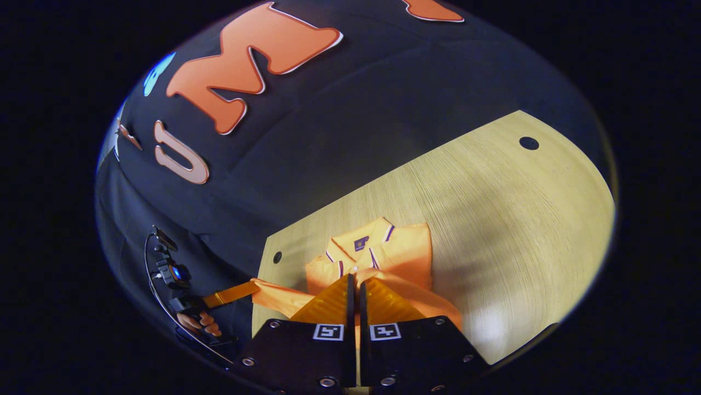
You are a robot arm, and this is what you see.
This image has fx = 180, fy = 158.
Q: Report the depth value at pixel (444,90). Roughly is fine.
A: 25 centimeters
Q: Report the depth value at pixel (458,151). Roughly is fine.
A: 35 centimeters
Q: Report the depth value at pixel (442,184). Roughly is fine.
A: 33 centimeters
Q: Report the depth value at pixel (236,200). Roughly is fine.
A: 51 centimeters
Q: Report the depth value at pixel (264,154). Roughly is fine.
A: 37 centimeters
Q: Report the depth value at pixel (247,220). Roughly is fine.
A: 63 centimeters
